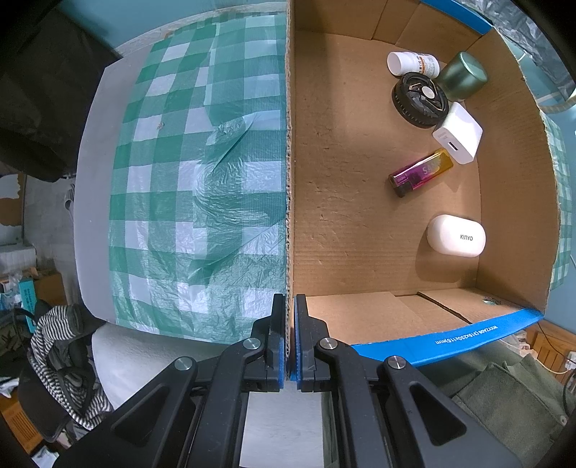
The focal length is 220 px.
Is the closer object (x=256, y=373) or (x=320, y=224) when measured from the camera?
(x=256, y=373)

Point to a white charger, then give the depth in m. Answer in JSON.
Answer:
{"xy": [458, 133], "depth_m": 0.147}

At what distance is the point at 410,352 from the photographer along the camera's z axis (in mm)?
89

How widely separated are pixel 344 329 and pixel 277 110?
0.19 m

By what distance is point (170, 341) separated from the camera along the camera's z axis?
0.681ft

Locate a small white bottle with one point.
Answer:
(412, 64)

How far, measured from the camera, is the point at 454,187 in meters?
0.18

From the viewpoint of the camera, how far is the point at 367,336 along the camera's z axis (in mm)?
116

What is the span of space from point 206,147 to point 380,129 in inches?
6.59

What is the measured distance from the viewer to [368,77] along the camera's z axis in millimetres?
173

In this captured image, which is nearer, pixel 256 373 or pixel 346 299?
pixel 256 373

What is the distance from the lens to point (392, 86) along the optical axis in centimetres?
17.2

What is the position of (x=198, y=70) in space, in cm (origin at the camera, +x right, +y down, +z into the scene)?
(-10.0, -19.6, 17.9)

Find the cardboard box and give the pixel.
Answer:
(292, 178)

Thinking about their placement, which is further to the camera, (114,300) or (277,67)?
(114,300)

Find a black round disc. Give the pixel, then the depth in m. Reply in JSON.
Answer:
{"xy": [419, 98], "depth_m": 0.148}

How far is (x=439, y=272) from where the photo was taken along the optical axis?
0.615 ft

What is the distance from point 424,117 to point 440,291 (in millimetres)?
174

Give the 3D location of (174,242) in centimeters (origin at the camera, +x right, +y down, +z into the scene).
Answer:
(-10.9, -0.1, 19.5)

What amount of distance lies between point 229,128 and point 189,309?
0.18 m

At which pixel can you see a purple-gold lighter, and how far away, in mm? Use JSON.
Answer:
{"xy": [420, 172], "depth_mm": 171}

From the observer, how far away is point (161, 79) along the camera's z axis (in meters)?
0.18

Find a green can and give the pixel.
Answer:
[464,75]
